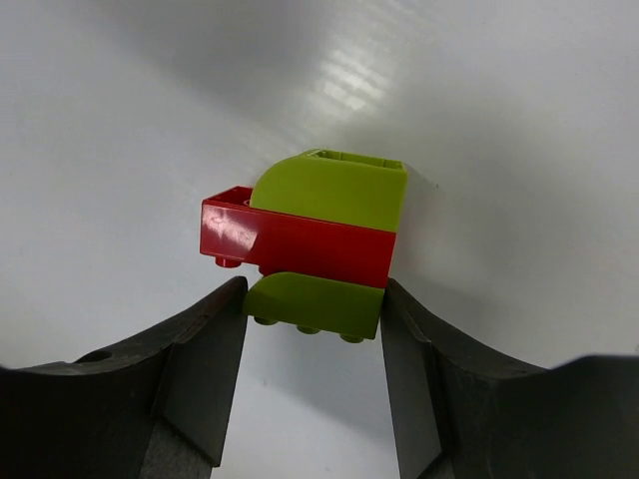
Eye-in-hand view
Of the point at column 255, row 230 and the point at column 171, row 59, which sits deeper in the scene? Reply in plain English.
Between the point at column 171, row 59 and the point at column 255, row 230, the one that lies farther from the camera is the point at column 171, row 59.
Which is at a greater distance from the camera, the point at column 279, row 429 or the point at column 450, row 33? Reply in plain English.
Of the point at column 279, row 429 and the point at column 450, row 33, the one with the larger depth is the point at column 279, row 429.
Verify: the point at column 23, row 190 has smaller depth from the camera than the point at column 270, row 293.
no
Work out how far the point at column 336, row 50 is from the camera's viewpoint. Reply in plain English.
From the viewpoint of this photo, the point at column 336, row 50 is 0.142 metres away.
